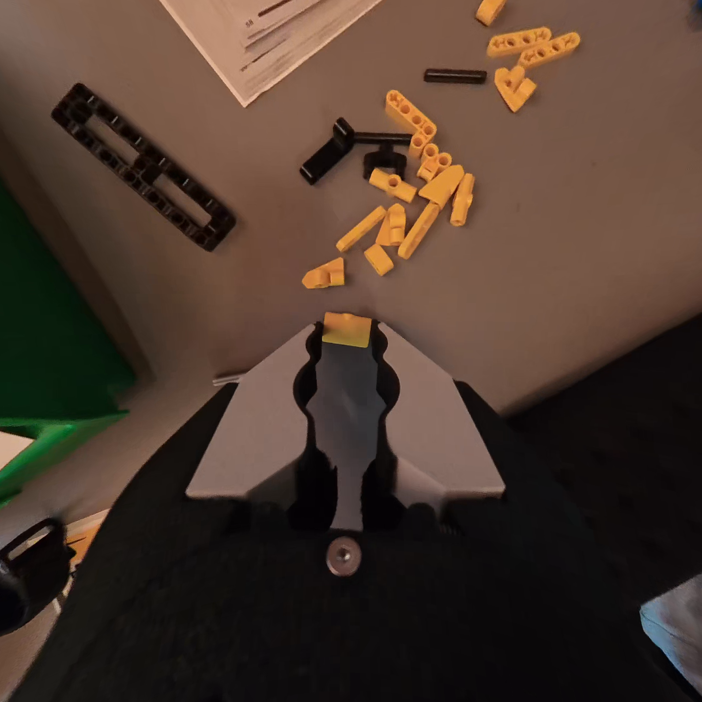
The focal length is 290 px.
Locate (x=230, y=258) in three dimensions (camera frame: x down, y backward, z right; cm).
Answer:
(-4.9, -15.7, -6.5)

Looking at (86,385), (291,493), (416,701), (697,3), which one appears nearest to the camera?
(416,701)

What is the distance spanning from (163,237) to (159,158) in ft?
0.13

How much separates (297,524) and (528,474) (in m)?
0.13

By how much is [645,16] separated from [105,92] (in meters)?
0.29

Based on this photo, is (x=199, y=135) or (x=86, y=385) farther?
(x=199, y=135)

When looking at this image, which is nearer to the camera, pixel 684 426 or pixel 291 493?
pixel 291 493

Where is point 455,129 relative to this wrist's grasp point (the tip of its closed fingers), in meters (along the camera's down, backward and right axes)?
(-0.103, -0.003, 0.055)

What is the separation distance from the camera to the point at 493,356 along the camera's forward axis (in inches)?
6.15

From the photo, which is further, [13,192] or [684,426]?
[13,192]

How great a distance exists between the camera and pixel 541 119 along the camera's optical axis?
15.5 centimetres

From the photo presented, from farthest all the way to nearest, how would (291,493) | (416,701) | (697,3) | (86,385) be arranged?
(697,3), (86,385), (291,493), (416,701)

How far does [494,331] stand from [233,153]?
169 mm

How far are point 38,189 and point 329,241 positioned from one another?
0.519ft

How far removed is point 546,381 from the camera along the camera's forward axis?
0.512 feet

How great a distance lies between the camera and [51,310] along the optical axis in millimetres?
129

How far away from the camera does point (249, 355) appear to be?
0.517 ft

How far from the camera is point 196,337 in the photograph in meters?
0.16

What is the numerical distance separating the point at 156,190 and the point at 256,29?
9.8cm

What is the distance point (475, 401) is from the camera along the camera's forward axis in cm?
8.7

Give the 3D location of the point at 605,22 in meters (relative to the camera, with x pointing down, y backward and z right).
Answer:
(-0.172, -0.155, 0.133)

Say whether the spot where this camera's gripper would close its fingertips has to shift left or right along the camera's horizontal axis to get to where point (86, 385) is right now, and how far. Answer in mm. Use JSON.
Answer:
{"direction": "left", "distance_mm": 107}

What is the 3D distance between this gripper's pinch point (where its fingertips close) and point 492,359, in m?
0.08

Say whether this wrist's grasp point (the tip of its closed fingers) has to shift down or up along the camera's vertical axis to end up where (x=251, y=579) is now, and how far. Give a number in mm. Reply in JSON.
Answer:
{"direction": "down", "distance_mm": 51}

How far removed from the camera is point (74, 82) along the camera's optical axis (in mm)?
157

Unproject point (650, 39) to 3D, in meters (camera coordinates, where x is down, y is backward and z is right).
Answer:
(-0.163, -0.154, 0.157)

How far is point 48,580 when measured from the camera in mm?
144
